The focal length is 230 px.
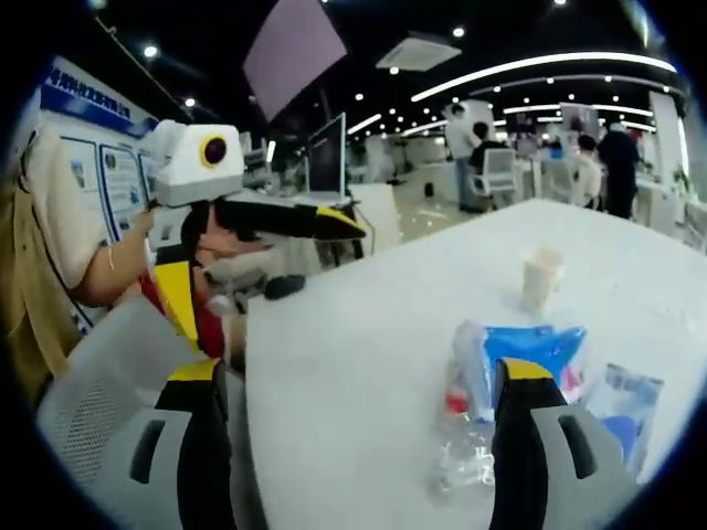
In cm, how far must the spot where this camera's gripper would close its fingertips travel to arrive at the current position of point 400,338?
19.0

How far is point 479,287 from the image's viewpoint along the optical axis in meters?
0.37

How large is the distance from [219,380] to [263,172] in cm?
484.0

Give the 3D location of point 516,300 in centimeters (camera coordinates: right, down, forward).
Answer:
(24.8, 6.4, 30.5)

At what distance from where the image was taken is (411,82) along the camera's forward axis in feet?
11.89

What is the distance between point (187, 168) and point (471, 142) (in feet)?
11.88

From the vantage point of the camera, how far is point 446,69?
9.701 ft

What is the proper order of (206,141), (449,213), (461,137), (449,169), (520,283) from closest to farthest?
(206,141) < (520,283) < (461,137) < (449,213) < (449,169)

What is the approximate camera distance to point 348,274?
530mm

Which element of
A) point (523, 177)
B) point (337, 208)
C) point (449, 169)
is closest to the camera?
point (337, 208)

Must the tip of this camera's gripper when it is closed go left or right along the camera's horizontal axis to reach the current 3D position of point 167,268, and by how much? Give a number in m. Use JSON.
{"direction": "left", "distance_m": 0.104}

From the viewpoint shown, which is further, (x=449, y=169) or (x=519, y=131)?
(x=449, y=169)

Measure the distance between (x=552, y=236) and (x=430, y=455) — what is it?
0.60 m

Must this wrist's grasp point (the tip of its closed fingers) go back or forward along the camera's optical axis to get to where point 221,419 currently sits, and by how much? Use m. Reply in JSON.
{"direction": "back", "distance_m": 0.067}

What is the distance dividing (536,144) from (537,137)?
112 mm

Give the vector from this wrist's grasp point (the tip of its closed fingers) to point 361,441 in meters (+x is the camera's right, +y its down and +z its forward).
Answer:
(-0.008, 0.118, 0.048)

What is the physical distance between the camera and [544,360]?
5.76 inches

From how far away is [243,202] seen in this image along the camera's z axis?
187mm

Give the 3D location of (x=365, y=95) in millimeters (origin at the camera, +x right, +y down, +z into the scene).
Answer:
(139, -3545, 4136)

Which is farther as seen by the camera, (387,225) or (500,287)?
(387,225)

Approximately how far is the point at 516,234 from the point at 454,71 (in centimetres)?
442.0

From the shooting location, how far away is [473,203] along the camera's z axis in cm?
309.9

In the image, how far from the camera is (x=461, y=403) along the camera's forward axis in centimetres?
14.4

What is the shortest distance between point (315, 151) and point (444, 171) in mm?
4123

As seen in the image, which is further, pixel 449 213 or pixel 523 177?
pixel 449 213

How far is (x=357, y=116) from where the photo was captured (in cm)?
465.7

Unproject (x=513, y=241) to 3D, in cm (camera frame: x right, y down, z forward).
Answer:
(38.7, -4.8, 49.6)
